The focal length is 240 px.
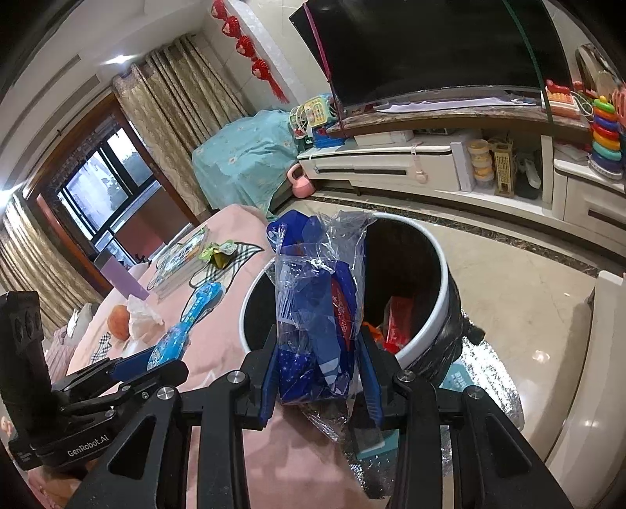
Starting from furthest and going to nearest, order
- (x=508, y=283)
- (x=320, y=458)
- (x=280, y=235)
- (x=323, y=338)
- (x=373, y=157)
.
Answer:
(x=373, y=157) → (x=508, y=283) → (x=320, y=458) → (x=280, y=235) → (x=323, y=338)

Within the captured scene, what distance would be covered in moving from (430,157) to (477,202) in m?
0.26

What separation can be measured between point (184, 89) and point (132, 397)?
275.4 centimetres

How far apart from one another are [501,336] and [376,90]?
1164mm

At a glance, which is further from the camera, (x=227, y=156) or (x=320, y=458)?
(x=227, y=156)

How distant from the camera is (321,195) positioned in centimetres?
165.6

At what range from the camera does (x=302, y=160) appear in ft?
5.11

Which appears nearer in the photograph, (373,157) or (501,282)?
(501,282)

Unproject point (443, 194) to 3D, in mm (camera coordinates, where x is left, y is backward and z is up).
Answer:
(-536, -899, 318)

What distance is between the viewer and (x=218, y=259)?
1.279 ft

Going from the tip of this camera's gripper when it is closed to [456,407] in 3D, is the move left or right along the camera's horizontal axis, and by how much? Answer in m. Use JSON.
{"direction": "right", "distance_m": 0.045}

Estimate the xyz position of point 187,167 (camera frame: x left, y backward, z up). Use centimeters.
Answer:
(131.3, -201.2, 101.8)

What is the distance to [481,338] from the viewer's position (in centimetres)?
18.1

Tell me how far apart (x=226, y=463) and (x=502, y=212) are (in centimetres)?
102.8

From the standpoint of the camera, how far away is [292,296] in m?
0.10

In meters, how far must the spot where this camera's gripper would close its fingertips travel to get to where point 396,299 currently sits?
0.20

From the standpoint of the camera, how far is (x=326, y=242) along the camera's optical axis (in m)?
0.11

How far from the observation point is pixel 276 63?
4.160 ft

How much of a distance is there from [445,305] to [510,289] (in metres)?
0.67

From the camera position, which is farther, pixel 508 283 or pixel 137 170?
pixel 137 170

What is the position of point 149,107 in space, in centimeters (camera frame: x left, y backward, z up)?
(166.0, -152.0, 159.4)

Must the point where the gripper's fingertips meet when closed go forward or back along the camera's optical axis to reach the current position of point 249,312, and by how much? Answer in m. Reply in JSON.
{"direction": "forward", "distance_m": 0.109}

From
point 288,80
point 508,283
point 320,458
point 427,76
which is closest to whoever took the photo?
point 320,458

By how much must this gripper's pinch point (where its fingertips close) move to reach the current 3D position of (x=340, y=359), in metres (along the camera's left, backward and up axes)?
(-0.008, 0.036, 0.000)

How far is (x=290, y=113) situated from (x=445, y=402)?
6.015 feet

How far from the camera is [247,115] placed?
214.2 cm

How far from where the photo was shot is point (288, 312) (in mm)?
99
